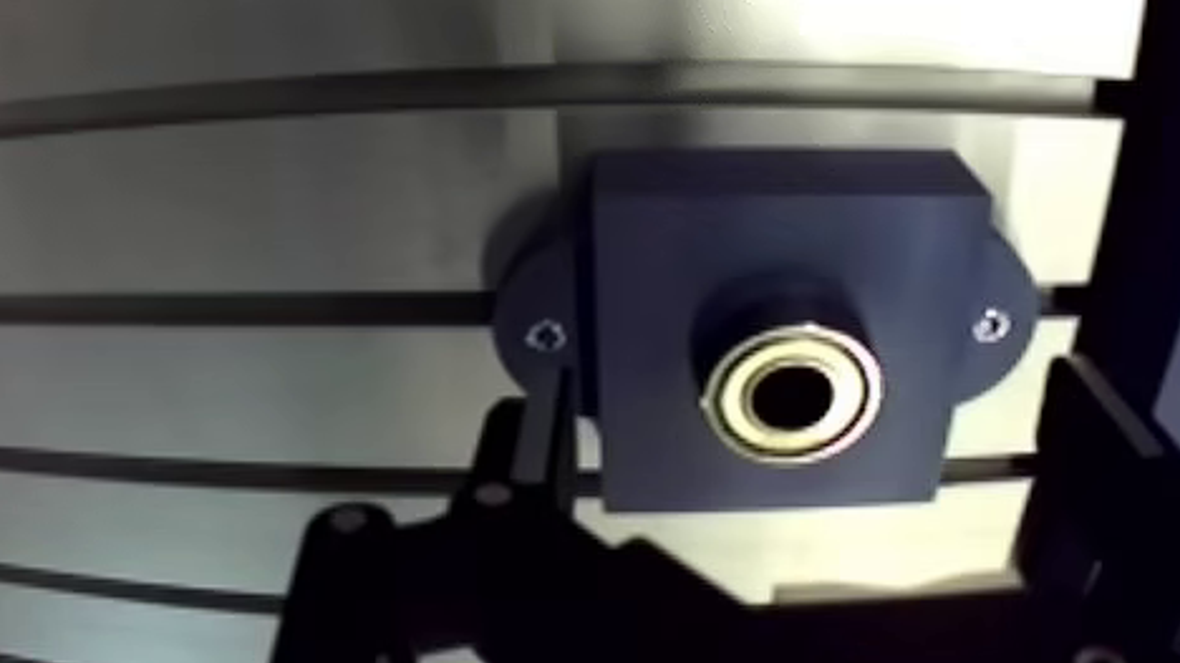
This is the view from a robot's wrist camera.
[request] How long is the dark blue-grey housing at (765, 235) from one end to the other? No need to be exact. Answer in a sentence.
[reply] I'd say 12cm.
[request] Give an estimate of the distance between the slotted aluminium tabletop at (210, 197) and the dark blue-grey housing at (765, 235). No need to be exact. Tell me briefly.
[reply] Best guess: 12cm.
[request] Distance of the bearing at (722, 397) from the lens? No need to be exact. Tell me briefly.
[reply] 18cm, roughly.
